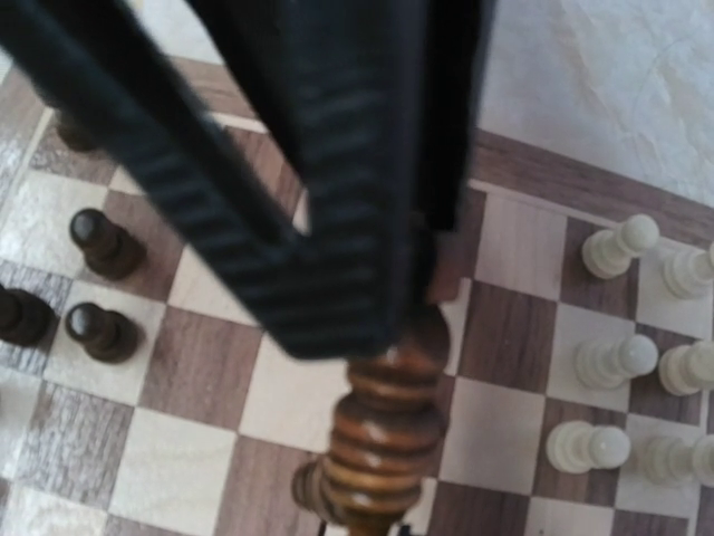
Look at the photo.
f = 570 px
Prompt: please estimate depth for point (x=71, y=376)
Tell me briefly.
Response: Around 153 millimetres.

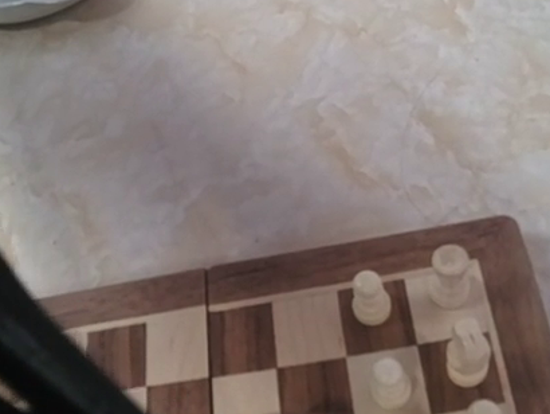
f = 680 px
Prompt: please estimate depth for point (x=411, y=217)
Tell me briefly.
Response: Around 337 millimetres.

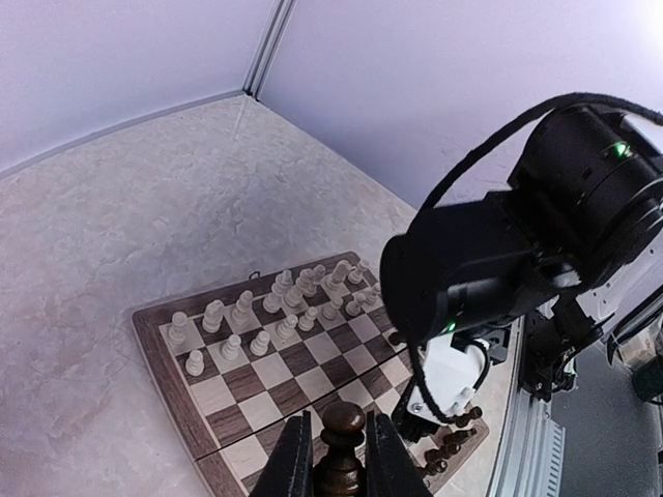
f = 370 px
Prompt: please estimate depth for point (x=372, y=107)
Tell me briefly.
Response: Around 703 millimetres.

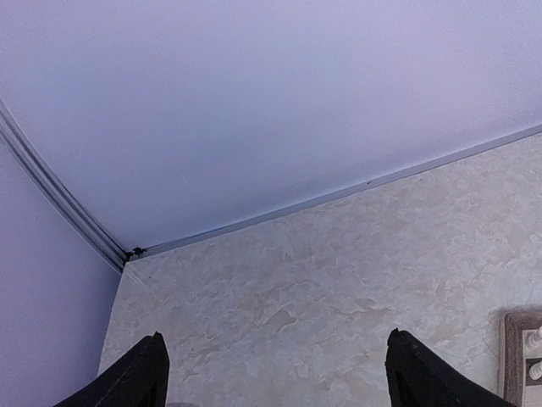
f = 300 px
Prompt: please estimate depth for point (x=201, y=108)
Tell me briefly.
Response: Around 429 millimetres.

